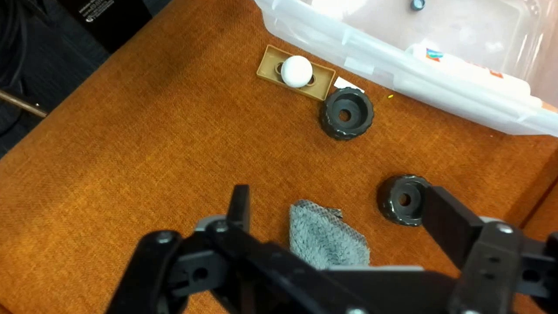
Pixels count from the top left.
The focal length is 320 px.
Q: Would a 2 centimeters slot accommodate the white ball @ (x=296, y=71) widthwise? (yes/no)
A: No
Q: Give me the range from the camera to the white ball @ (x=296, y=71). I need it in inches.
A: 14.0 inches
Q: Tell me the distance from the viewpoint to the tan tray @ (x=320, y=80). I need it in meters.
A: 0.385 meters
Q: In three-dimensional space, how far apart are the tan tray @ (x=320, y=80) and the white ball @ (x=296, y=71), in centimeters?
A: 4.2 centimeters
